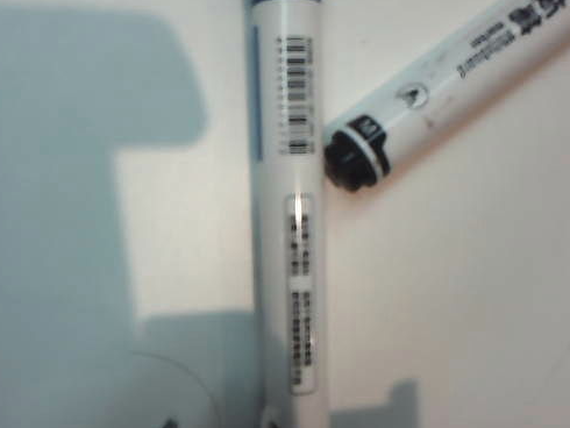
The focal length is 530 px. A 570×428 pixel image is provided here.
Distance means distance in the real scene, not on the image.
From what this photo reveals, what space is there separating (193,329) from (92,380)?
0.085 ft

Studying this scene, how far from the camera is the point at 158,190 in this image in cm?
12.1

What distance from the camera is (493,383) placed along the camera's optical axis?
0.481 ft

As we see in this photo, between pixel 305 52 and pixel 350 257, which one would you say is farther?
pixel 350 257

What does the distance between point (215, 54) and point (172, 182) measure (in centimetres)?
3.1

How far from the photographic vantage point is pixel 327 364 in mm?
135

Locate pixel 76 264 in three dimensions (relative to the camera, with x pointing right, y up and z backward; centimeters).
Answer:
(-4.7, -1.1, -11.8)

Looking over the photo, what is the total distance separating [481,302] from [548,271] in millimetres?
22

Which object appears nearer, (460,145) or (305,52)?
(305,52)

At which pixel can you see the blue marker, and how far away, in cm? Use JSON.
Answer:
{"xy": [286, 218], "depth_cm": 11.5}

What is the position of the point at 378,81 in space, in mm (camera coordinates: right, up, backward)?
(23, 32, -131)

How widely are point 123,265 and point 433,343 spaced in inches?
3.25

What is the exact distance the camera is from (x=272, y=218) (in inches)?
4.58

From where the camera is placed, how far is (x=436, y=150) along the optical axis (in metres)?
0.136

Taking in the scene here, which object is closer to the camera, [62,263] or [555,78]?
[62,263]

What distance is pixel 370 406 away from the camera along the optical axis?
139mm

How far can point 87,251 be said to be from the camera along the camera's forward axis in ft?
0.390

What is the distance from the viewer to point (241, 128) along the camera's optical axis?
124 mm
